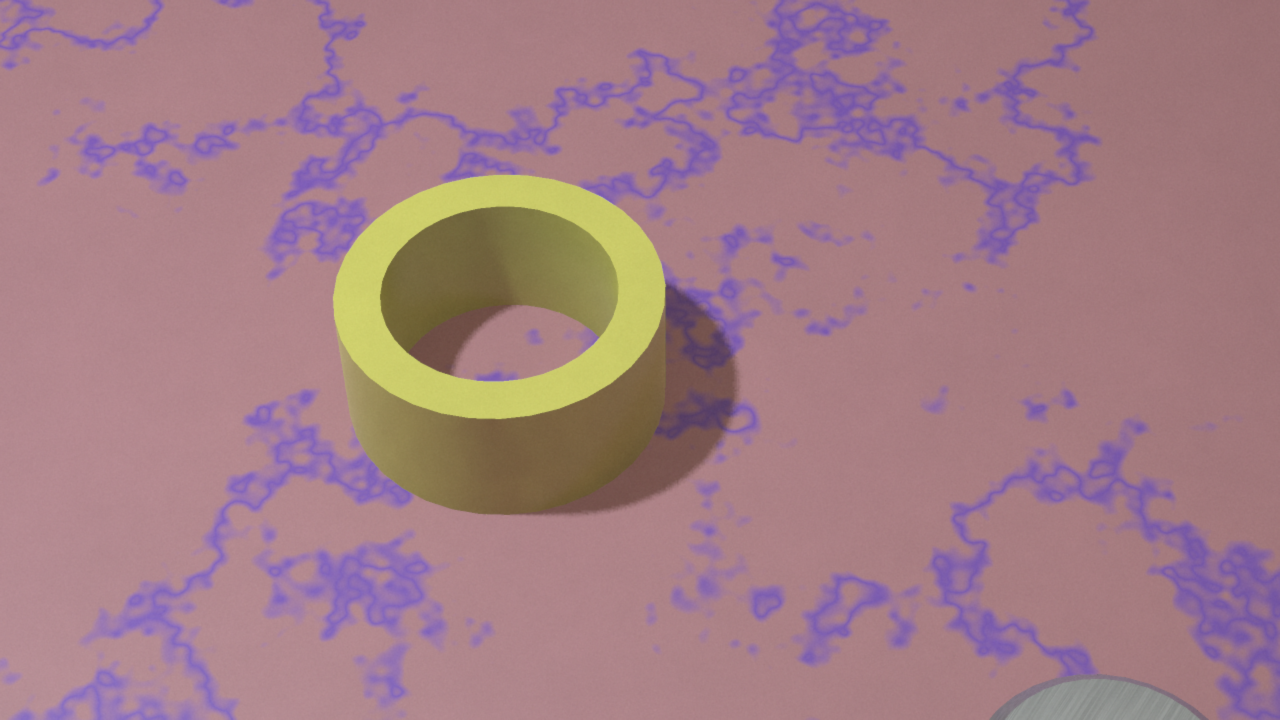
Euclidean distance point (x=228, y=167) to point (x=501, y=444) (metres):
0.196
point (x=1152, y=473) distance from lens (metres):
0.747
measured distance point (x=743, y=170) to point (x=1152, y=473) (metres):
0.190
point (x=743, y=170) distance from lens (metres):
0.840
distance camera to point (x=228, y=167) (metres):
0.844
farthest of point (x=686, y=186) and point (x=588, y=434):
point (x=686, y=186)
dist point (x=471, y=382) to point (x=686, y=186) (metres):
0.157
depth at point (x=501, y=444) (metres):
0.711
